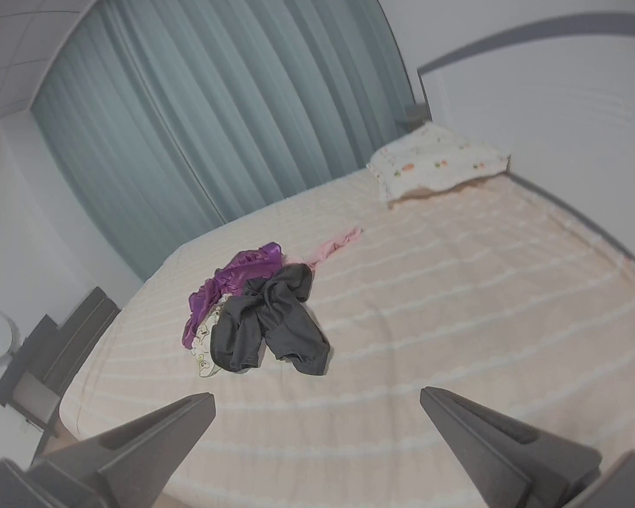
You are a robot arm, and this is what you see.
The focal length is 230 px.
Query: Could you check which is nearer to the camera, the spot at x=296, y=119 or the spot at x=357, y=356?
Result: The spot at x=357, y=356
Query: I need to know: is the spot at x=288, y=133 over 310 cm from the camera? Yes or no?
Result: No
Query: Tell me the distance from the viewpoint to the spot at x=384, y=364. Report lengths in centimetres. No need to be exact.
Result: Approximately 32 cm
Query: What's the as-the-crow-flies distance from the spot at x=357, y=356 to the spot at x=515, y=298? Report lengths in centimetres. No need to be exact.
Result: Approximately 29 cm
